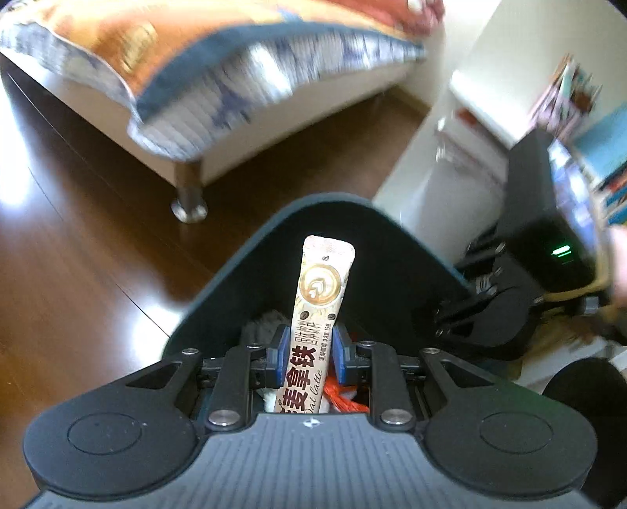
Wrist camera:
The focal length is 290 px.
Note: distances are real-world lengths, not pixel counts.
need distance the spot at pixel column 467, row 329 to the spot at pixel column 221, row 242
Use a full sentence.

From the spot at pixel column 467, row 329 to the spot at pixel column 221, row 242 it is 18.7 inches.

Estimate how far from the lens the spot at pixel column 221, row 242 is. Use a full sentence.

Looking through the camera, the spot at pixel column 221, row 242 is about 21.6 inches away.

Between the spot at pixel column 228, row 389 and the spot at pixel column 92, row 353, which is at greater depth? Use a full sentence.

Depth comparison of the spot at pixel column 228, row 389 and the spot at pixel column 92, row 353: the farther is the spot at pixel column 92, row 353.

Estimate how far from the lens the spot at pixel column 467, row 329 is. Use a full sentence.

From where the picture was taken, the spot at pixel column 467, row 329 is about 6.7 inches away.

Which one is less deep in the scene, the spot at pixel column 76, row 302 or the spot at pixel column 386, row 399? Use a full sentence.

Depth-wise, of the spot at pixel column 76, row 302 and the spot at pixel column 386, row 399, the nearer is the spot at pixel column 386, row 399.

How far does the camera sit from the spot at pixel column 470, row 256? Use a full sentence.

In this image, the depth of the spot at pixel column 470, row 256 is roughly 8.5 inches.

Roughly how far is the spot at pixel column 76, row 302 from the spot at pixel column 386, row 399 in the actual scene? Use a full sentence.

Taking depth into account, the spot at pixel column 76, row 302 and the spot at pixel column 386, row 399 are 20.2 inches apart.

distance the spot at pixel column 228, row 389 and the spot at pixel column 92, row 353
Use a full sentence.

A straight line from the spot at pixel column 228, row 389 to the spot at pixel column 92, row 353 would be 16.7 inches long.

